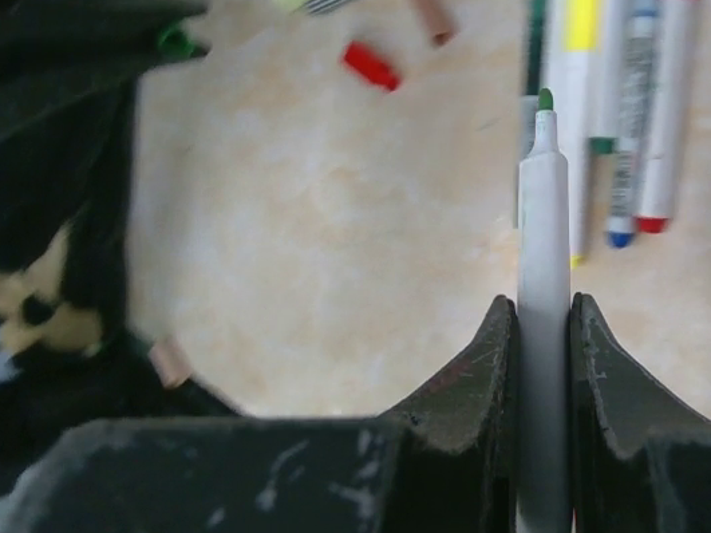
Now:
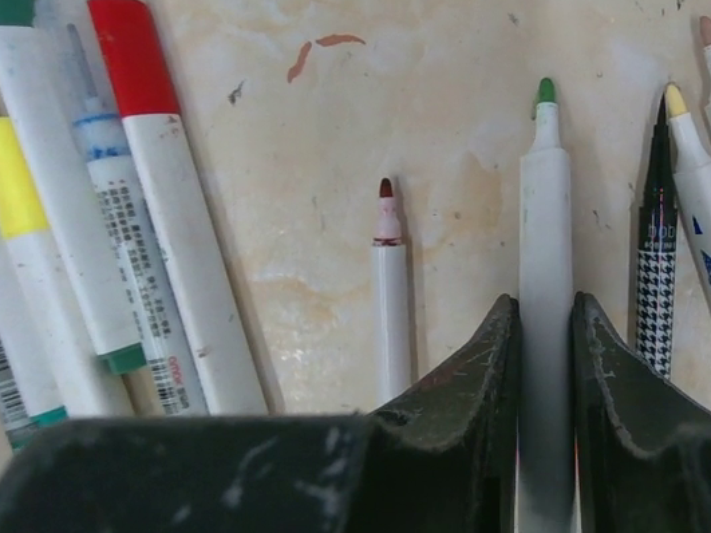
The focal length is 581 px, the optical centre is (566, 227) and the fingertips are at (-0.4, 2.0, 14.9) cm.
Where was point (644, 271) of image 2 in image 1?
out of view
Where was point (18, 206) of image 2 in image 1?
[583, 32]
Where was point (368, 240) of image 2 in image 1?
out of view
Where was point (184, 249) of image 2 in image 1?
[669, 89]
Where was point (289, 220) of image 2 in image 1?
out of view
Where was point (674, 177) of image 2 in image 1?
out of view
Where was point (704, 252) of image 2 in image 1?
out of view
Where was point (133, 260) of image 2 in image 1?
[638, 85]
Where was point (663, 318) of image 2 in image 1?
out of view
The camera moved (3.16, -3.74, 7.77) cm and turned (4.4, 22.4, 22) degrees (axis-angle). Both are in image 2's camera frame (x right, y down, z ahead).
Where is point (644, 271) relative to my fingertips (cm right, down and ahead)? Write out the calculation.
In image 1: out of view, so can't triangulate
Depth ≈ 14.3 cm
Right of the camera = (x - centre x) * depth / focal length = (644 - 566) * 14.3 / 581 = 1.9 cm
Down from the camera = (y - centre y) * depth / focal length = (271 - 227) * 14.3 / 581 = 1.1 cm
From the fingertips = (right, down, depth) - fingertips = (1.9, 1.1, 14.3) - (-0.4, 2.0, 14.9) = (2.3, -0.9, -0.6) cm
Between the fingers? maybe
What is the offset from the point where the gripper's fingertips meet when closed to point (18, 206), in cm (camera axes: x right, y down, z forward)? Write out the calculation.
In image 1: (583, 32)
Lens distortion: small
Corrected for the turn = (583, 32) rotated by (-4.4, -22.4, -22) degrees = (280, 118)
Shift in x = 280 - 18 = 262 px
Pixels from centre = 280 - 566 = -286 px
Depth = (focal length * move right - pixels from centre * move ahead) / shift = (581 * 3.16 - (-286) * 7.77) / 262 = (1835.96 - (-2222.22)) / 262 = 4058.18 / 262 = 15.5 cm
Right of the camera ≈ -14.9 cm
Down from the camera ≈ -0.6 cm
From the fingertips = (right, down, depth) - fingertips = (-14.9, -0.6, 15.5) - (-0.4, 2.0, 14.9) = (-14.5, -2.6, 0.6) cm
Between the fingers? no
